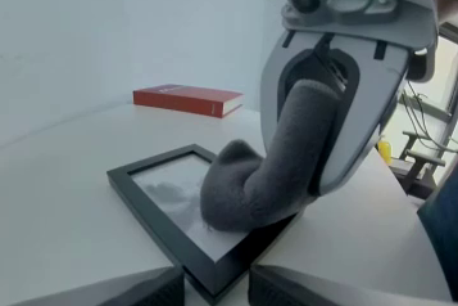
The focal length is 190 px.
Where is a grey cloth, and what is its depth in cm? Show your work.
Location: (246, 193)
Edges: (210, 226), (334, 115)
Size in the image = sqrt((334 - 210)**2 + (226 - 115)**2) = 166 px
Actual size ~ 10.6 cm
Depth = focal length * actual size / size in the image = 190 * 10.6 / 166 = 12.1 cm
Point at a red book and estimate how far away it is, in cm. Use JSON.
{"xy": [169, 97], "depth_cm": 43.7}
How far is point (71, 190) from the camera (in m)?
0.168
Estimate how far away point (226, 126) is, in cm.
36.7
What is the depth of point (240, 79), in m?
1.146
